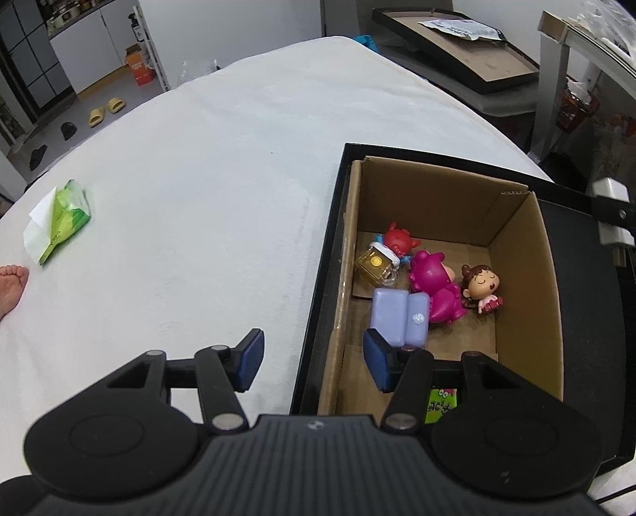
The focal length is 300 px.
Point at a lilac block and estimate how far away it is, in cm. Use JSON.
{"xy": [389, 301], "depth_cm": 19.9}
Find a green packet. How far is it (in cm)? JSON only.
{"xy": [63, 212], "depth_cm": 30.5}
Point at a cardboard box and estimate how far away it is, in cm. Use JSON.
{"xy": [471, 217], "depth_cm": 22.4}
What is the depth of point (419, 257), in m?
0.224
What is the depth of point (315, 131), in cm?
35.6
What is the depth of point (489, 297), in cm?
20.8
